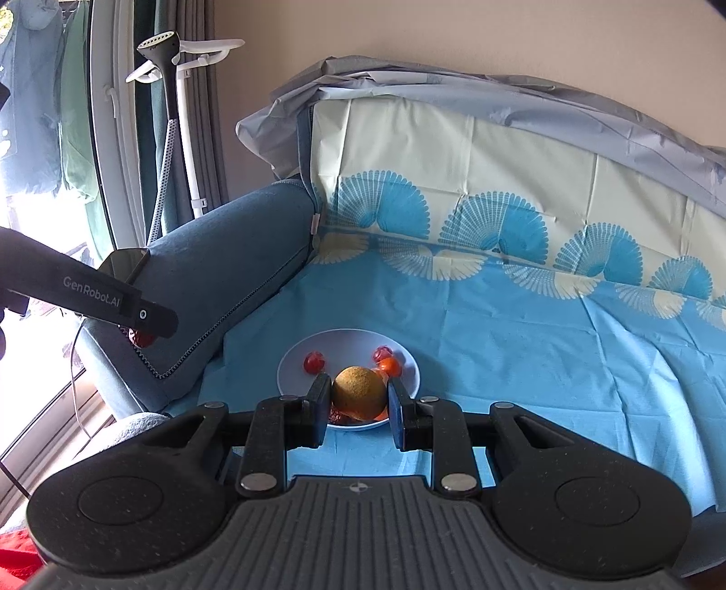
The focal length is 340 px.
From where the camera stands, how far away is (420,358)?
1.743ft

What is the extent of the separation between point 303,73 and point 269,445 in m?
0.94

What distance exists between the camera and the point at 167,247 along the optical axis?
1.629ft

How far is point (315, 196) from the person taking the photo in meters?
0.85

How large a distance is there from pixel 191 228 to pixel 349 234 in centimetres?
41.6

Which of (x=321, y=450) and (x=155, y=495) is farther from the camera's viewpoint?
(x=321, y=450)

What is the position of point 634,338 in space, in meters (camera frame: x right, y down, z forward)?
(0.551, 0.070, 0.520)

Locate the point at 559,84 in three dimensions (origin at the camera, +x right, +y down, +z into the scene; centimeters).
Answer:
(52.9, -58.5, 65.1)

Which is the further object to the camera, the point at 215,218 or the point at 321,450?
the point at 215,218

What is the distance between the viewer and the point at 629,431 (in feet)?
1.17

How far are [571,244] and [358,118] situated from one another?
2.017ft

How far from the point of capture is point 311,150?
32.55 inches

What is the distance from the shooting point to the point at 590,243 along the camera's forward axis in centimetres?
69.6

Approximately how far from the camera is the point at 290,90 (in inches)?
29.79

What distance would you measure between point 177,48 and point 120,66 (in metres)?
0.38

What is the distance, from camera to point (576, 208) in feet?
2.24

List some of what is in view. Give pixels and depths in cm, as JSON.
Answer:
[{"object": "garment steamer stand", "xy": [177, 114], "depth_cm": 73.5}, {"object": "round tan-brown fruit", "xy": [359, 393], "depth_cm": 12.8}, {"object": "plate", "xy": [295, 363], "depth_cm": 49.0}]

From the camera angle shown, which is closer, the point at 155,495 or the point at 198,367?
the point at 155,495
